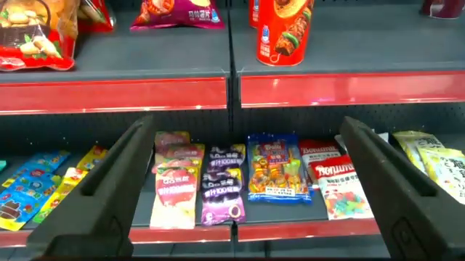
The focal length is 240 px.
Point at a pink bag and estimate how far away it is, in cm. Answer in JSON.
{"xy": [163, 13], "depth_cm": 41.2}
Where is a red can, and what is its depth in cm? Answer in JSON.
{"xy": [285, 14], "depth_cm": 26.8}
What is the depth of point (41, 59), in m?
0.315
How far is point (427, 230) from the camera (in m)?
0.069
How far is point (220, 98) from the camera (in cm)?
30.1
